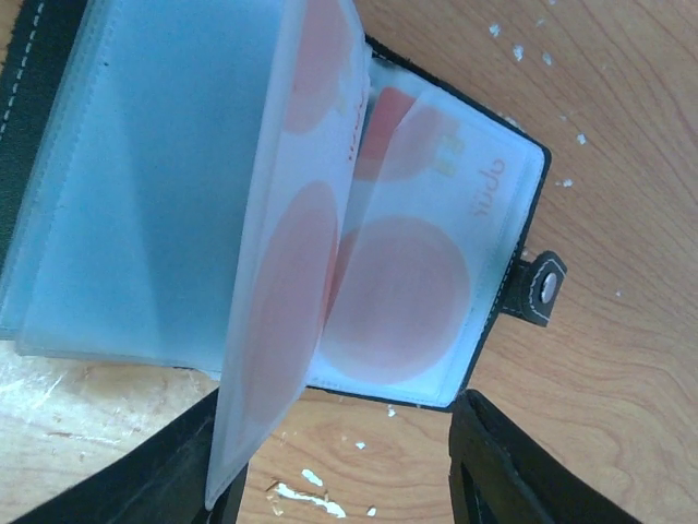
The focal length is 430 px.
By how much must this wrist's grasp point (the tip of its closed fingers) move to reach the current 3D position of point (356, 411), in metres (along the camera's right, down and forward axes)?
(0.001, 0.020, 0.052)

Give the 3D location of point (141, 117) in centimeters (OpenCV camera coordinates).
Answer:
(-4.6, -3.2, 9.5)

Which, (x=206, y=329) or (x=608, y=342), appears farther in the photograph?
(x=608, y=342)

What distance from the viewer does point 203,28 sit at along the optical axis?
96 millimetres

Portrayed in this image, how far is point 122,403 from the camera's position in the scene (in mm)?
116

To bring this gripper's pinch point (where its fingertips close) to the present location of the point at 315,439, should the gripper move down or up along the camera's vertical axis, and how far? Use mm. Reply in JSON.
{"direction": "down", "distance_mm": 28}

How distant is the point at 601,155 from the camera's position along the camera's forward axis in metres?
0.173

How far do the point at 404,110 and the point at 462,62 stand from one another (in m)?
0.035

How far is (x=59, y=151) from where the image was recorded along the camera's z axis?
9.1 cm

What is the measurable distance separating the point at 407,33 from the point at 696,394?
0.256 meters

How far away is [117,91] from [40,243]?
0.124ft

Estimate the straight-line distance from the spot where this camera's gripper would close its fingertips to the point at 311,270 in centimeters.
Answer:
3.2

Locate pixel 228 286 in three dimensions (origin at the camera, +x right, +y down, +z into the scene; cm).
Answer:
(-3.1, 0.7, 11.1)

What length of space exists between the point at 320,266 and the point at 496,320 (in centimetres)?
9.1

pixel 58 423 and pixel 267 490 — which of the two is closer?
pixel 58 423

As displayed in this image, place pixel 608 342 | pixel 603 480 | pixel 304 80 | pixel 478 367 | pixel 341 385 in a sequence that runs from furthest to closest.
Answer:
pixel 603 480
pixel 608 342
pixel 478 367
pixel 341 385
pixel 304 80

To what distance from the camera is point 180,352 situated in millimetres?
109

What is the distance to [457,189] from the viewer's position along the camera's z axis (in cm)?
13.4

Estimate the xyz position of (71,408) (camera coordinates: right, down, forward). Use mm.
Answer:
(-73, 39, 111)

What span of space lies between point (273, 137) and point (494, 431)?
0.063 m

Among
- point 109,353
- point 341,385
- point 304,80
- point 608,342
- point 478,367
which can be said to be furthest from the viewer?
point 608,342

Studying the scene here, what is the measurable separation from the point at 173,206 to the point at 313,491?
10.8 cm

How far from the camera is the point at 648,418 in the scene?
22.4cm

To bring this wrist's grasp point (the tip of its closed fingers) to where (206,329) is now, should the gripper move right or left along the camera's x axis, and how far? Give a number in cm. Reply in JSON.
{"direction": "left", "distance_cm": 3.8}

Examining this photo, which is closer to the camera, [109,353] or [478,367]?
[109,353]

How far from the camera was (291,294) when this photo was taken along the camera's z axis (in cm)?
9.2

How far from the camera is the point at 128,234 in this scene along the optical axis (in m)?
0.098
